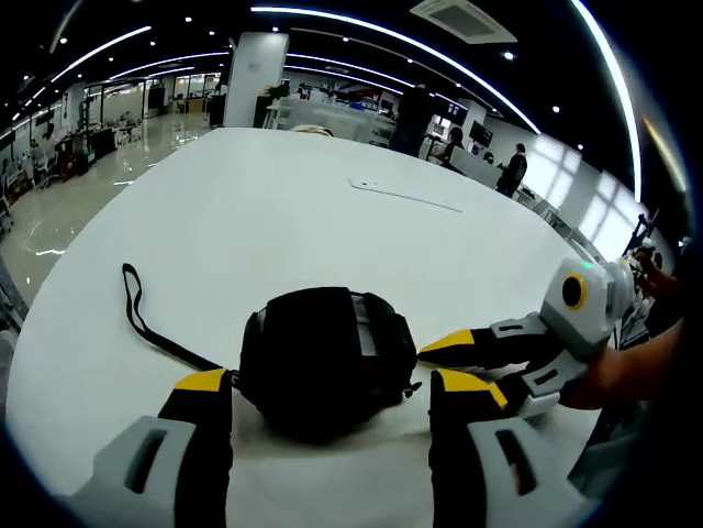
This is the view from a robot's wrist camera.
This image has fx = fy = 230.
[request] The surface at 348,124 or the surface at 390,86, farther from camera?
[reply] the surface at 390,86
[request] how far away is the surface at 222,265 from the camera in this shot
I need it in inches. Roughly is fine. Spell it out.
[reply] eight inches
[request] camera to the surface at 528,322 distance pls
I need it in inches. Roughly is fine. Spell it out.
[reply] six inches
[request] Quick one: depth of the surface at 258,259 (inches)? Roughly is fine. Spell it out.
[reply] nine inches
[request] From the surface at 258,259, how far is the surface at 348,124 (inches)? Roughly is fine. Spell it out.
[reply] forty-three inches
